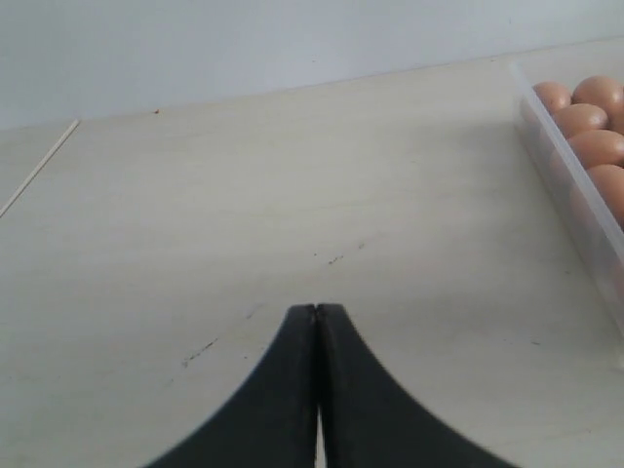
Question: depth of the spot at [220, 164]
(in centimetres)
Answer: 52.3 cm or so.

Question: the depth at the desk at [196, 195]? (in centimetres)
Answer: Close to 48.1 cm.

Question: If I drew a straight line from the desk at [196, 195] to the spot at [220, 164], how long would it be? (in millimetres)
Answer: They're about 58 mm apart.

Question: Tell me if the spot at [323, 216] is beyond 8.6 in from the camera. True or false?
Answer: true

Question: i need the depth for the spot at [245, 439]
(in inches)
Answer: It's 2.5 in away.

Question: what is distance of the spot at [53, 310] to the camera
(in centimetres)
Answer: About 38.0 cm from the camera.

